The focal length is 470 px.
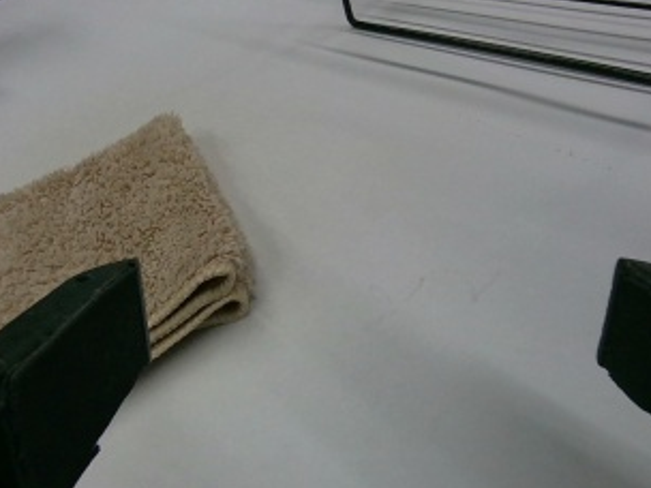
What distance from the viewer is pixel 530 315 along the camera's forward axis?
0.145m

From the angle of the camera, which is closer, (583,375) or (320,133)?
(583,375)

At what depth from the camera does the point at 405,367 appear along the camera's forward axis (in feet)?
0.473

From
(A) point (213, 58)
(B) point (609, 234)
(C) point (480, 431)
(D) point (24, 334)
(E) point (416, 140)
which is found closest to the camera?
(D) point (24, 334)

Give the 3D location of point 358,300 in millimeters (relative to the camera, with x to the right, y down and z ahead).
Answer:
(12, 20, 163)

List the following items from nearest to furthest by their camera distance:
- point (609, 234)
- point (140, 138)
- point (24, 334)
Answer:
point (24, 334), point (609, 234), point (140, 138)

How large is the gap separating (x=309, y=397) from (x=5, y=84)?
37.1cm

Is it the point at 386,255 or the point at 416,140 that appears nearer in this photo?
the point at 386,255

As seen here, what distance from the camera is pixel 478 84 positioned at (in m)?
0.221

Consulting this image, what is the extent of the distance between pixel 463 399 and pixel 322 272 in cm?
6.7

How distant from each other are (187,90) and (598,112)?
224 mm

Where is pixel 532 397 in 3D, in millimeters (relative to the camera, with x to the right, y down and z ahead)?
(58, 43, 130)

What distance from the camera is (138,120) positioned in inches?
10.97

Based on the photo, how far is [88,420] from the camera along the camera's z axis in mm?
70

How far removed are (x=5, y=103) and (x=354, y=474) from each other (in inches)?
14.38

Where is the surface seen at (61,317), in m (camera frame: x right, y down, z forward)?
(-0.039, 0.011, 0.068)

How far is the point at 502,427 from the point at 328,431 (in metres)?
0.049

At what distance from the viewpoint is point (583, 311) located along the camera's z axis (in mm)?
141

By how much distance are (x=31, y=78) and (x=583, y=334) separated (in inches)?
16.05

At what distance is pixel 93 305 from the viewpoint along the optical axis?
0.072m

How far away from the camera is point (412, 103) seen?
22.5 centimetres

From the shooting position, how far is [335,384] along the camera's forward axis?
0.147m

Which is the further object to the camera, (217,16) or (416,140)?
(217,16)
